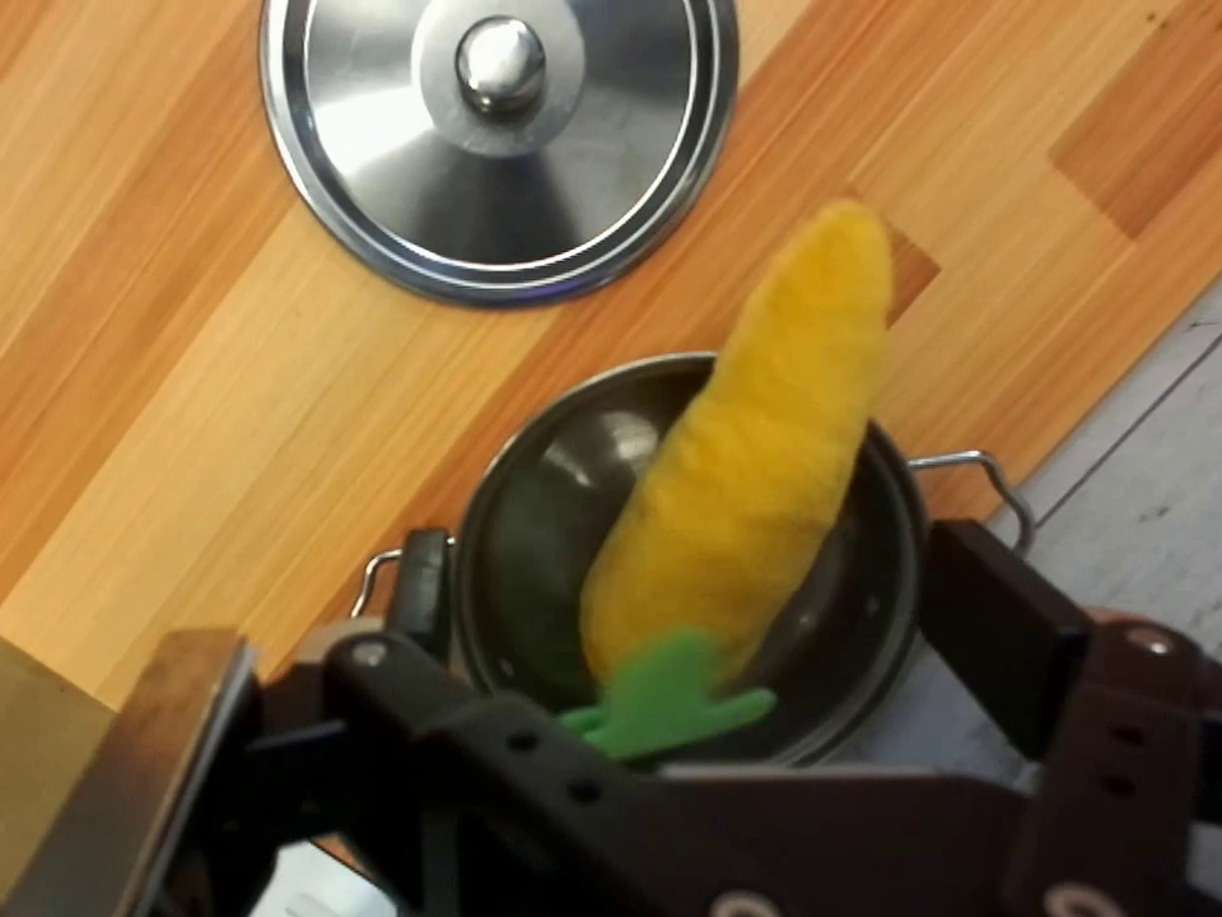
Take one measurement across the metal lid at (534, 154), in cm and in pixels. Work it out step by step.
Real span ~ 8.9 cm
Edge pixels: (280, 154), (717, 154)
Span in pixels = 717 - 280 = 437 px
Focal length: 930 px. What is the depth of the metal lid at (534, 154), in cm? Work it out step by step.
Depth = focal length * real span / span in pixels = 930 * 8.9 / 437 = 18.9 cm
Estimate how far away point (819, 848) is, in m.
0.085
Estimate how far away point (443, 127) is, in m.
0.191
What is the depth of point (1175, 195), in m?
0.199
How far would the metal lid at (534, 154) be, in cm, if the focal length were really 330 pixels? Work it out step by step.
Depth = focal length * real span / span in pixels = 330 * 8.9 / 437 = 6.7 cm
